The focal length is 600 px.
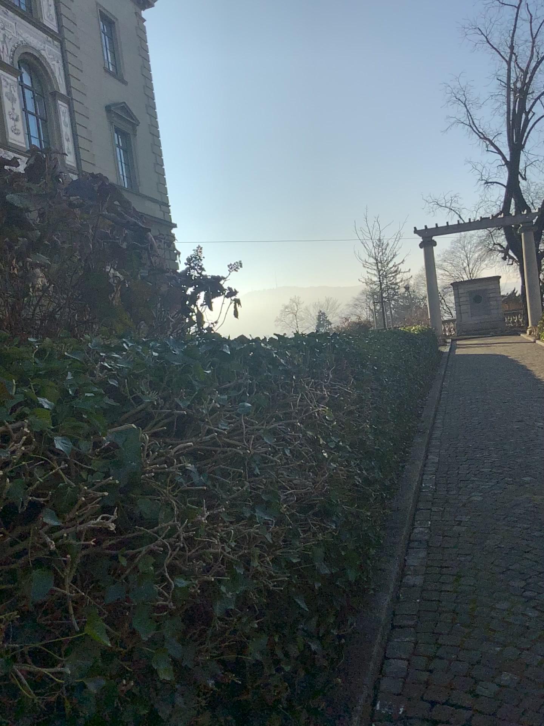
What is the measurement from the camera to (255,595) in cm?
163

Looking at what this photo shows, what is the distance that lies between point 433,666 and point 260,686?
52.1 inches

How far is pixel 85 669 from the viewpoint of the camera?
3.44 ft

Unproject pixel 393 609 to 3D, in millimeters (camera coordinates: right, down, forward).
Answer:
(657, 1358, 3217)

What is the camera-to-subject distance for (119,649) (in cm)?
116

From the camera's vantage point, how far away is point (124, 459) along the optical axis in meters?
1.40

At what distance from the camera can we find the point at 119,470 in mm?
1386

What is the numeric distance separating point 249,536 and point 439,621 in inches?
67.1

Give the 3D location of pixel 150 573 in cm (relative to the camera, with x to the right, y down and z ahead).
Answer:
(-27, 49, 135)

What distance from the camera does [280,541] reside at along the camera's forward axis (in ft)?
6.90

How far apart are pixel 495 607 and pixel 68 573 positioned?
2709mm

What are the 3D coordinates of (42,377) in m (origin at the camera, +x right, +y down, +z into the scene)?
(-0.52, 0.05, 1.37)

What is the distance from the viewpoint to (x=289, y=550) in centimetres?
211

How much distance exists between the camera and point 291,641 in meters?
1.90

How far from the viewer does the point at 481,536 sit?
13.4 ft
